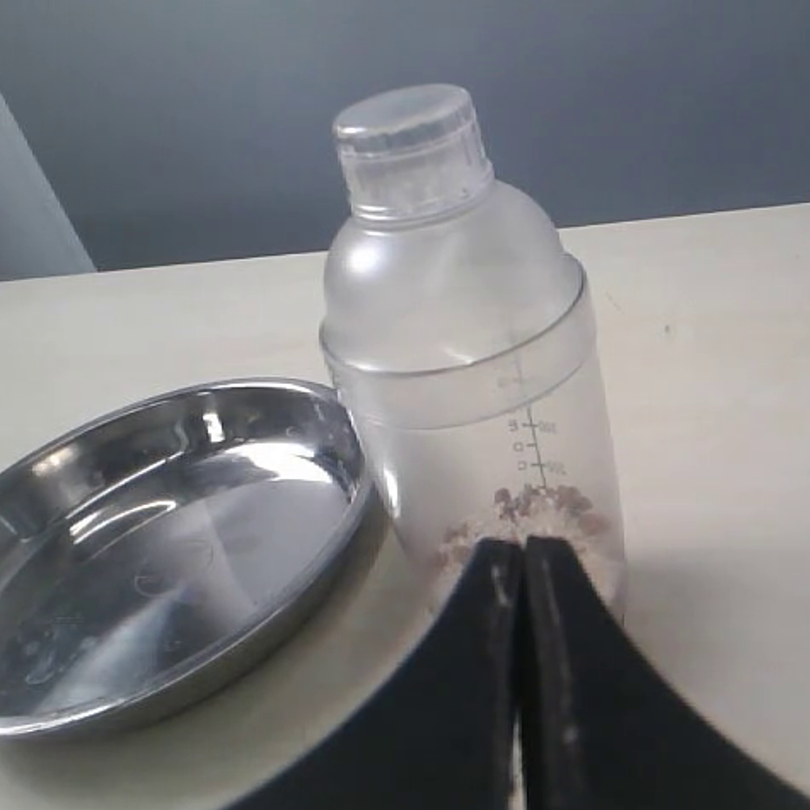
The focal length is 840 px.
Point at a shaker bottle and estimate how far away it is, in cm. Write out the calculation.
Position in the image: (468, 358)
Edges: (329, 373), (596, 334)
Size in the image = √((596 − 329)² + (373 − 334)²) = 270 px
Actual size ≈ 7.7 cm
Distance from the camera = focal length × actual size ÷ size in the image = 840 × 7.7 ÷ 270 = 24.0 cm
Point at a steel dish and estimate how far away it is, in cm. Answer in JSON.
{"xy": [159, 538], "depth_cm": 40.4}
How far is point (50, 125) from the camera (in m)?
1.030
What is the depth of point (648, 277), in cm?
54.0
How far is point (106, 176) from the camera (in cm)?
107.1
